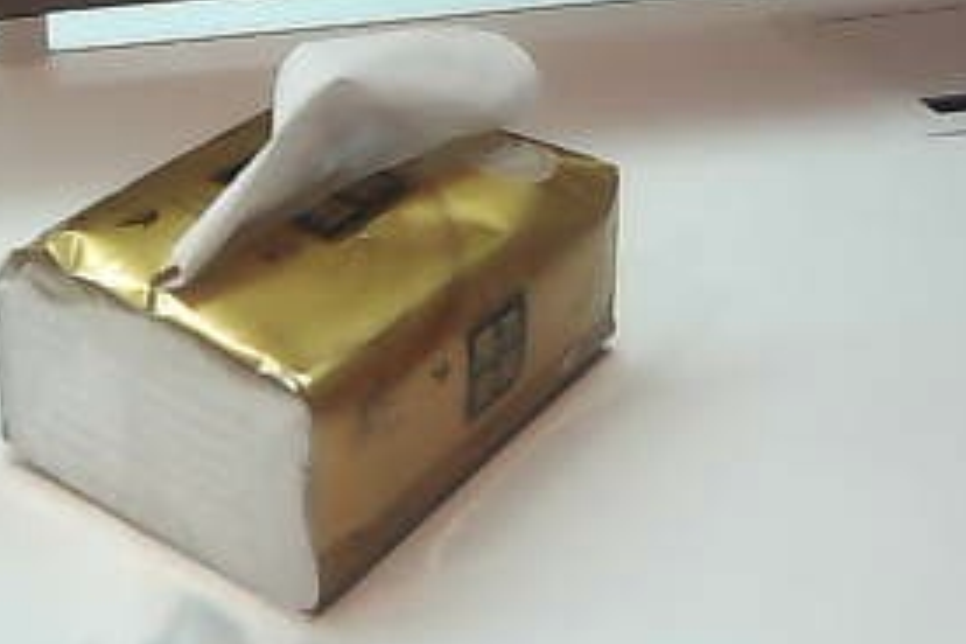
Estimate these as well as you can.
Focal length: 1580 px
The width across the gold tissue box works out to 5.3 inches.
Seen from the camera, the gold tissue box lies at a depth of 12.9 inches.
